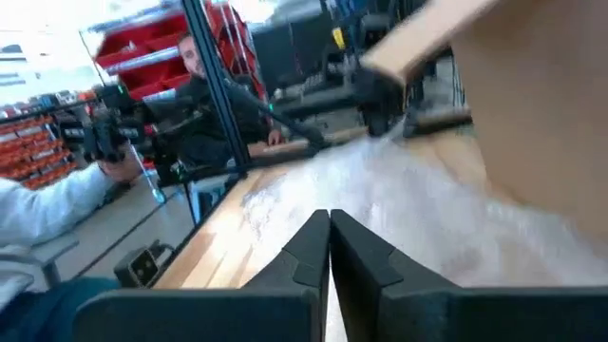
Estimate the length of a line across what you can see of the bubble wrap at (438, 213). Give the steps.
Actual size ≈ 49.5 cm
Edge pixels: (255, 192), (575, 230)
Size in pixels = √((575 - 255)² + (230 - 192)²) = 322 px
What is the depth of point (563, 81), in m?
0.24
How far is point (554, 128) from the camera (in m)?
0.27
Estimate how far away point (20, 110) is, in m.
2.83
